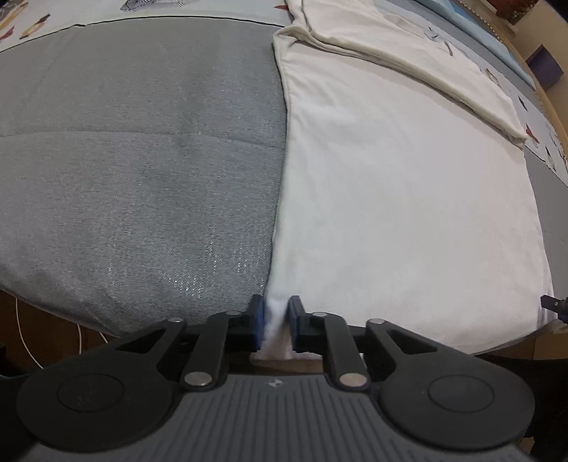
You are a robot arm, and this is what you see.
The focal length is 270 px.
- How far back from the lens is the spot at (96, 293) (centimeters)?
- about 13.5 centimeters
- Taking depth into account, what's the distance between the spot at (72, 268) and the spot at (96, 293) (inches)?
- about 1.1 inches
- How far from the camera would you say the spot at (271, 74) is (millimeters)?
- about 230 millimeters
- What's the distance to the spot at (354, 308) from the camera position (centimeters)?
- about 16.5 centimeters
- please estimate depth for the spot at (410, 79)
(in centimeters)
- about 27.4 centimeters
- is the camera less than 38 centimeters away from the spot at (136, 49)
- yep
